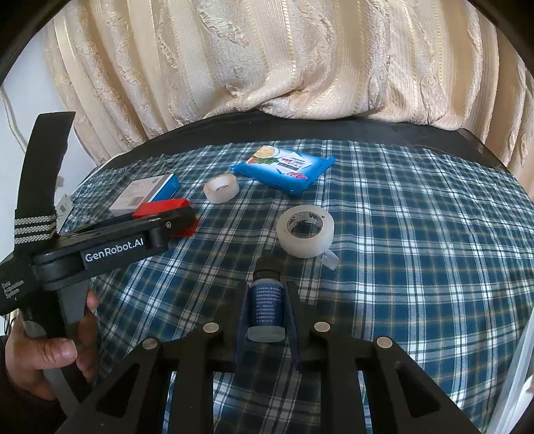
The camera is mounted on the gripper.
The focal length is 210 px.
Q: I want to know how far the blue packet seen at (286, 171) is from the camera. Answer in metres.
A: Depth: 0.186 m.
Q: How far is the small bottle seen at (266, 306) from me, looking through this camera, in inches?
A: Somewhere near 4.0 in.
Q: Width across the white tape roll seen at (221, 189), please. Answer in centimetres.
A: That'd be about 3.5 cm.
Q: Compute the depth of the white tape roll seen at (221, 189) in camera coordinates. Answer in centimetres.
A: Somewhere near 21.1 cm.
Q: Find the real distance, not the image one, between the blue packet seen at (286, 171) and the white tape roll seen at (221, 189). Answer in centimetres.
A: approx 7.2 cm
